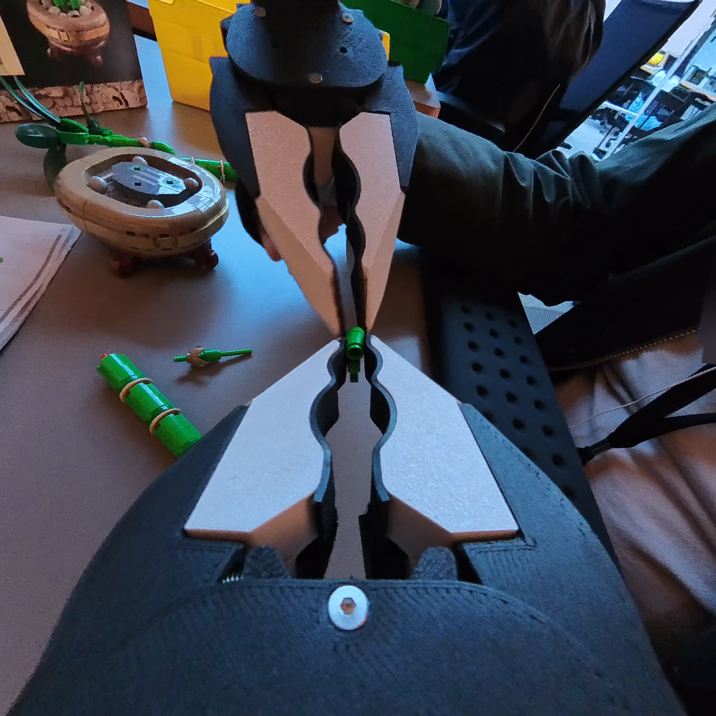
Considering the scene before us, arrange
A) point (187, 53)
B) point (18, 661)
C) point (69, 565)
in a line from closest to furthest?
point (18, 661) < point (69, 565) < point (187, 53)

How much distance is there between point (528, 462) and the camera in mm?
77

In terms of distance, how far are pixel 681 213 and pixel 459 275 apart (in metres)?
0.17

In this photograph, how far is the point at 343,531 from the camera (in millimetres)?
179

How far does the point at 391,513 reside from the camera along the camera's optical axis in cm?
6.9

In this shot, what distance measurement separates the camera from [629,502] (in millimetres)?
255

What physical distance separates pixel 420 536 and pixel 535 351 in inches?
10.35

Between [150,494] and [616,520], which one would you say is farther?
[616,520]

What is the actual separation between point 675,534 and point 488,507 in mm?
271

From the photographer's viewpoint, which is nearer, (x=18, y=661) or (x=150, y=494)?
(x=150, y=494)

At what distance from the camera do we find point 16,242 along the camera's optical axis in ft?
0.80

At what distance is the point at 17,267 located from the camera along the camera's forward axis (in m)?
0.23

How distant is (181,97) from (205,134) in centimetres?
7.7

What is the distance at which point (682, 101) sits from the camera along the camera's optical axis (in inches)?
134.50

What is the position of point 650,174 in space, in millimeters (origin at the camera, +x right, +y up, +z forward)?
(234, 145, 278)

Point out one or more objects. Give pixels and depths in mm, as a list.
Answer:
- thin green stem [212,355]: 216 mm
- brown pot [137,207]: 234 mm

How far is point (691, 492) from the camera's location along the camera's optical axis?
0.23 metres

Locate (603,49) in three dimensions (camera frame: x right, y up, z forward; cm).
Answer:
(67.4, 84.1, 96.9)
